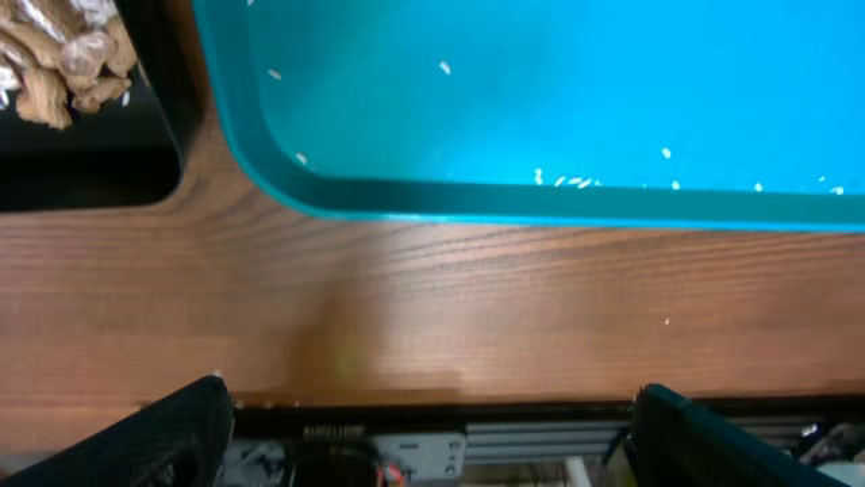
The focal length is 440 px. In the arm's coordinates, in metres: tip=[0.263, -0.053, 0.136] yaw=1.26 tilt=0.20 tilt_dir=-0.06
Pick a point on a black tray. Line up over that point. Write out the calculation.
Black tray: pixel (106, 163)
Spot straight below the gripper: (418, 133)
Offset right in the picture ≈ -0.146 m
Offset up in the picture ≈ -0.010 m
Picture right, in the arm's axes = (cos(yaw), sin(yaw)) = (cos(1.26), sin(1.26)) = (0.306, 0.952)
Picture up, in the arm's axes = (-sin(yaw), cos(yaw)) = (-0.952, 0.306)
Move = offset right * picture right + offset up * picture up = -0.146 * (0.306, 0.952) + (-0.010) * (-0.952, 0.306) = (-0.035, -0.142) m
Target = tip + move = (0.263, -0.053) + (-0.035, -0.142) = (0.228, -0.195) m
Distance to move = sqrt((-0.035)^2 + (-0.142)^2) = 0.146 m
Already lined up (within 0.02 m)? 0.146 >= 0.02, so no
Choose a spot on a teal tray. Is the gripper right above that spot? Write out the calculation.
Teal tray: pixel (560, 112)
Spot straight below the gripper: (418, 133)
Offset right in the picture ≈ 0.067 m
Offset up in the picture ≈ 0.009 m
Picture right, in the arm's axes = (cos(yaw), sin(yaw)) = (cos(1.26), sin(1.26)) = (0.306, 0.952)
Picture up, in the arm's axes = (-sin(yaw), cos(yaw)) = (-0.952, 0.306)
Move = offset right * picture right + offset up * picture up = 0.067 * (0.306, 0.952) + 0.009 * (-0.952, 0.306) = (0.012, 0.067) m
Target = tip + move = (0.263, -0.053) + (0.012, 0.067) = (0.275, 0.014) m
Distance to move = sqrt(0.012^2 + 0.067^2) = 0.068 m
Lined up (within 0.02 m)? 0.068 >= 0.02, so no
